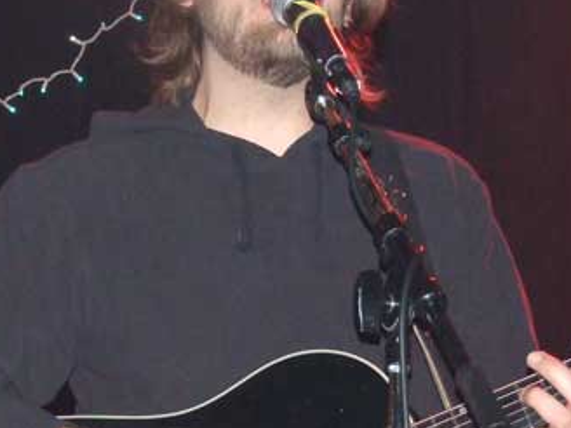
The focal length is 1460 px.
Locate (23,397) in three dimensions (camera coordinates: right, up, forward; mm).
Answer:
(-442, -310, 2465)

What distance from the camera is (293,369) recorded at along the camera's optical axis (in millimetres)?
2285

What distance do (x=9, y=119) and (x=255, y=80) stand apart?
1.90m

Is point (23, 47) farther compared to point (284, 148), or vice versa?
point (23, 47)

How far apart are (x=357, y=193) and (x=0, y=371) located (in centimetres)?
82

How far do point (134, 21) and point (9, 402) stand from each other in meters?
2.36

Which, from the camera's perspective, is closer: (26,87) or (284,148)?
(284,148)

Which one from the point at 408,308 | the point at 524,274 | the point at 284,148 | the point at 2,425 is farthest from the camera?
the point at 524,274

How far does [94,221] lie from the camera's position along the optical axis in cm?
252

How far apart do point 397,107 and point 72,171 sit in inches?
80.0

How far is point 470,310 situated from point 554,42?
6.98 ft

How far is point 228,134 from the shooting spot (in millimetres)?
2681

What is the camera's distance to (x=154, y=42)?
10.3ft

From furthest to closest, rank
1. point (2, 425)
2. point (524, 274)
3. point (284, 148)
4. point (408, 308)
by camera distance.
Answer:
point (524, 274) > point (284, 148) > point (2, 425) > point (408, 308)

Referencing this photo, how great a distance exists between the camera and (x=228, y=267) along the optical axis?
2.44 metres

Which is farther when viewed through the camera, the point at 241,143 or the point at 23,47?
the point at 23,47

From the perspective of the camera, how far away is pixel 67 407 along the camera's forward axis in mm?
4235

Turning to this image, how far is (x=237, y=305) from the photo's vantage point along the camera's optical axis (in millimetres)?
2405

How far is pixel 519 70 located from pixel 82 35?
4.38 ft

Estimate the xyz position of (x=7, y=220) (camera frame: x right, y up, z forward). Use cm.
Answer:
(-48, -1, 253)

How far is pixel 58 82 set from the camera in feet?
14.7

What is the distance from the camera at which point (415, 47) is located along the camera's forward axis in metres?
4.47

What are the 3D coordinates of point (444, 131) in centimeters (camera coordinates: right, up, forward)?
(48, 25, 443)
